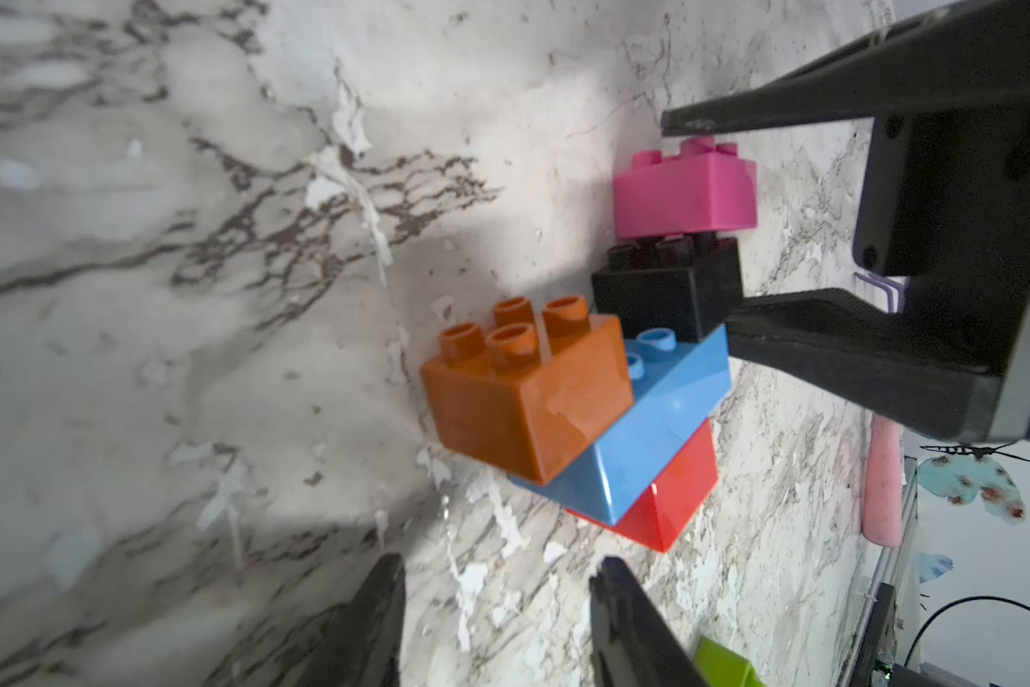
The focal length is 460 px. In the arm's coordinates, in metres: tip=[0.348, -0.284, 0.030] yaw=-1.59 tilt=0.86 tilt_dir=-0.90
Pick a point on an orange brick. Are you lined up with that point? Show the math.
Orange brick: pixel (527, 397)
Where the gripper would land, going straight down: (447, 546)
Offset right in the image ≈ -0.013 m (measured in the arm's xy plane; from this camera angle, the point appears right of the landing spot)
Offset up in the image ≈ 0.038 m
Image right, in the arm's axes = (cos(yaw), sin(yaw)) = (cos(-1.59), sin(-1.59)) = (-0.019, -1.000)
Image up, in the arm's axes = (-sin(yaw), cos(yaw)) = (1.000, -0.019)
Move = offset right * image right + offset up * image up = -0.013 * (-0.019, -1.000) + 0.038 * (1.000, -0.019) = (0.038, 0.012) m
Goal = tip + move = (0.348, -0.284) + (0.038, 0.012) = (0.386, -0.272) m
Distance to move = sqrt(0.038^2 + 0.012^2) = 0.040 m
Lined up (within 0.02 m)? 0.040 >= 0.02, so no
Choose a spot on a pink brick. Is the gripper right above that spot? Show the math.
Pink brick: pixel (692, 191)
Where the gripper would land, going straight down: (447, 546)
Offset right in the image ≈ 0.054 m
Offset up in the image ≈ 0.081 m
Image right, in the arm's axes = (cos(yaw), sin(yaw)) = (cos(-1.59), sin(-1.59)) = (-0.019, -1.000)
Image up, in the arm's axes = (-sin(yaw), cos(yaw)) = (1.000, -0.019)
Move = offset right * image right + offset up * image up = 0.054 * (-0.019, -1.000) + 0.081 * (1.000, -0.019) = (0.080, -0.056) m
Goal = tip + move = (0.348, -0.284) + (0.080, -0.056) = (0.428, -0.340) m
Distance to move = sqrt(0.080^2 + (-0.056)^2) = 0.098 m
Lined up (within 0.02 m)? 0.098 >= 0.02, so no
